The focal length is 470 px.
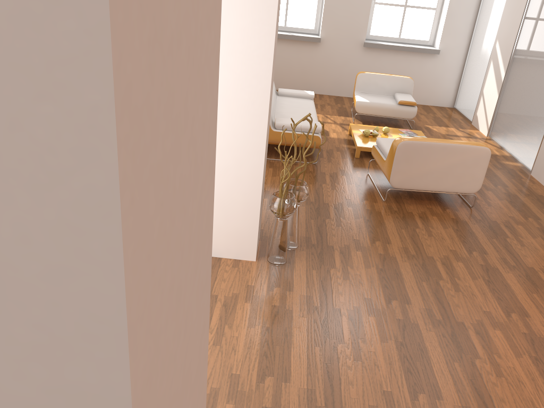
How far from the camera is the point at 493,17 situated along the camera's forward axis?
741cm

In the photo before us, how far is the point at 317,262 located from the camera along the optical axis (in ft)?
11.6

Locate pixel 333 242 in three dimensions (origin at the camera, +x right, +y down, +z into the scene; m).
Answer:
(0.50, 0.31, 3.83)

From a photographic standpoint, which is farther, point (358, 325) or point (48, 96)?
point (358, 325)

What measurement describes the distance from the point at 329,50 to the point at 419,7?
176 cm

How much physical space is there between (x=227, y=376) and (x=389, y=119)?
237 inches

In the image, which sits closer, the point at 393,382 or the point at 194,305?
the point at 194,305

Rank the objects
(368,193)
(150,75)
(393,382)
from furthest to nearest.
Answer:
(368,193)
(393,382)
(150,75)

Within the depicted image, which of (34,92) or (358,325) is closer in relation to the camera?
(34,92)

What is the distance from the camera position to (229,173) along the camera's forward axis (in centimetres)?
319

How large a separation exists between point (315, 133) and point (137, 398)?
497 centimetres

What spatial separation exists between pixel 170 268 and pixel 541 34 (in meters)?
6.74

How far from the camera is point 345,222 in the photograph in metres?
4.17

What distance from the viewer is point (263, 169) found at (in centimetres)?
316

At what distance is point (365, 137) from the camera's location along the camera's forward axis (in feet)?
19.8

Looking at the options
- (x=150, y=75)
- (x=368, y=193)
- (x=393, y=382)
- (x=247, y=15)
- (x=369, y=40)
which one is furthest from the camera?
(x=369, y=40)

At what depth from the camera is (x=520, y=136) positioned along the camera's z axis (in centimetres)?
615

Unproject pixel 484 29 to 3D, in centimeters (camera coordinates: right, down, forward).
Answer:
(349, -287, 774)

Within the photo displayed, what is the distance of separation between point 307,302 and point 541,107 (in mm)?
4425

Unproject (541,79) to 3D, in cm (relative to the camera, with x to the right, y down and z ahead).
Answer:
(331, -153, 579)

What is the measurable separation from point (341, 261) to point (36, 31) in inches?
132

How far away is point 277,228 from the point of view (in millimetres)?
3349

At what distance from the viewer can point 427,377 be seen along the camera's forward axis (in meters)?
2.58
